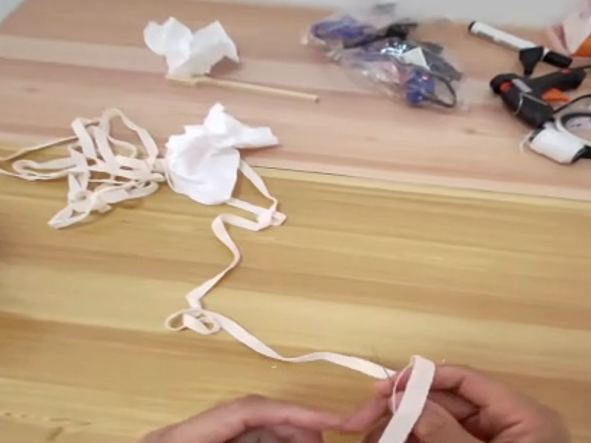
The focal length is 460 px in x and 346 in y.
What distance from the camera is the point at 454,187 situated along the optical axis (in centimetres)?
45.4

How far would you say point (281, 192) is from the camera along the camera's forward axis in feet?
1.471

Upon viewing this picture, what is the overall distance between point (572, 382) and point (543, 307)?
8.2 centimetres

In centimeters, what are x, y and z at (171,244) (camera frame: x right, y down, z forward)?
(-10.0, 2.7, 38.4)

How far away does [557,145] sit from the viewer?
477 millimetres

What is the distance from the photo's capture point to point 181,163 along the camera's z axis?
0.442m

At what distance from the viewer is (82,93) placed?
1.832ft

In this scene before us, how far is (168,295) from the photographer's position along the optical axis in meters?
0.344

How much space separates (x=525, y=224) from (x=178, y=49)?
43.6 centimetres

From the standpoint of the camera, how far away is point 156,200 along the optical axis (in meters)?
0.440

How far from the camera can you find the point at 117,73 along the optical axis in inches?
23.19

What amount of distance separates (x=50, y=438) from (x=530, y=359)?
13.46 inches

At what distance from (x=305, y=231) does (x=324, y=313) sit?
0.105 metres

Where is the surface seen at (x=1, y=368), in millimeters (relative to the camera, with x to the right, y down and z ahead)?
(-206, 137, 310)

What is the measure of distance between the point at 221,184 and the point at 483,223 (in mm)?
241

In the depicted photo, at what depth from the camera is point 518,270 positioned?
0.378 m

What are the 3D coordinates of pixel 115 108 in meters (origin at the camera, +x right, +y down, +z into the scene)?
(-0.183, -0.147, 0.538)
